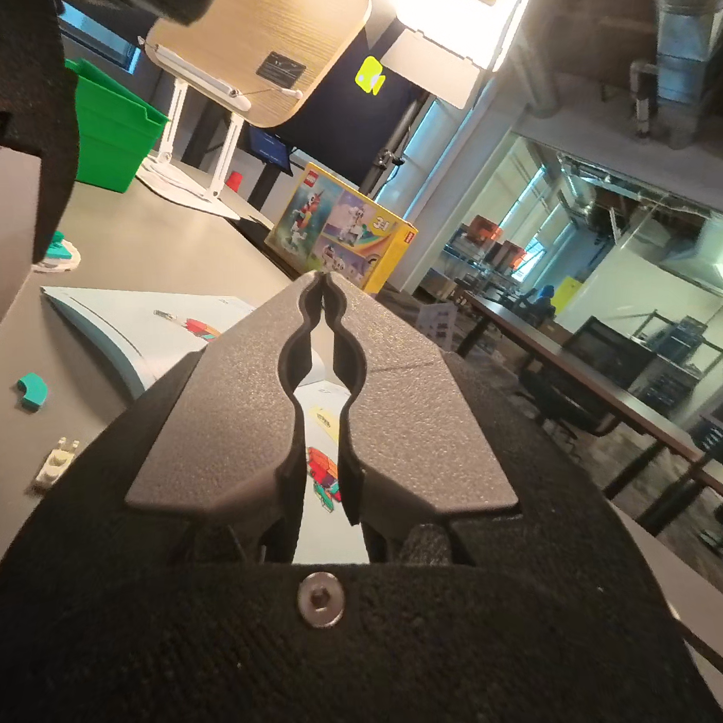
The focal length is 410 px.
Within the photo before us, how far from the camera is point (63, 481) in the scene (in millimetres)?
67

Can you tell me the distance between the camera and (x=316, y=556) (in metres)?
0.197

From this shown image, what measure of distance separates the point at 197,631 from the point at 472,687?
0.100 feet

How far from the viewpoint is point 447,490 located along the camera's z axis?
7.1 cm

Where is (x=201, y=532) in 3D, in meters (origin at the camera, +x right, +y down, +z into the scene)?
(-0.024, 0.025, 0.063)

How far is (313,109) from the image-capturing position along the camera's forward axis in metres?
1.797

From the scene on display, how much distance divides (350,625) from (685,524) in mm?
4777

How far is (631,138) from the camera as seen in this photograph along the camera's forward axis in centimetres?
429.6

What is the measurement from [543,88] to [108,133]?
16.827 ft

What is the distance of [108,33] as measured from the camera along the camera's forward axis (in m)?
2.183

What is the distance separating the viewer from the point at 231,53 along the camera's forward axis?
21.25 inches

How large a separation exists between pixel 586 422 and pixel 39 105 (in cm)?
295.3

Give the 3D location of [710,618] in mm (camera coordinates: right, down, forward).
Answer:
(291, 211, 412)

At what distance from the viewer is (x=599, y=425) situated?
2.668 meters

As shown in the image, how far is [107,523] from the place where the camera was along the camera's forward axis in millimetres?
63

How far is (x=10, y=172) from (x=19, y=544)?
129mm

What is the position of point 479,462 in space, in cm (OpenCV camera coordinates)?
(1.9, 1.6, 7.6)

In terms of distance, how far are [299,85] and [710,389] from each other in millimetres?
6236
